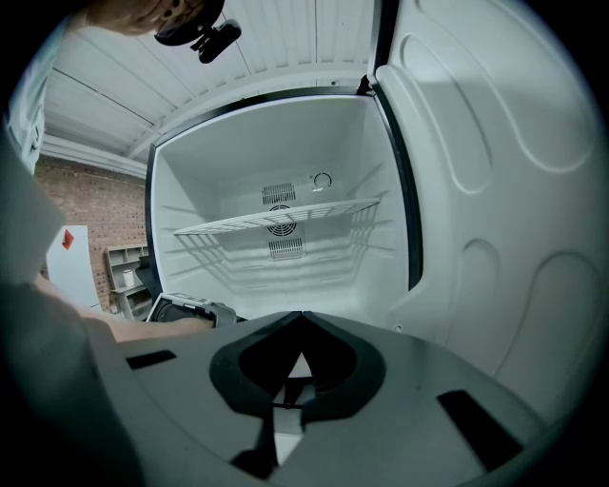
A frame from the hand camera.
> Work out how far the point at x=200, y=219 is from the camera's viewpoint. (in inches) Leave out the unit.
11.4
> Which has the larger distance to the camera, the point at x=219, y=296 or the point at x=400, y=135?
point at x=219, y=296
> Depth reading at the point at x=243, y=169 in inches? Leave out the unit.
12.2
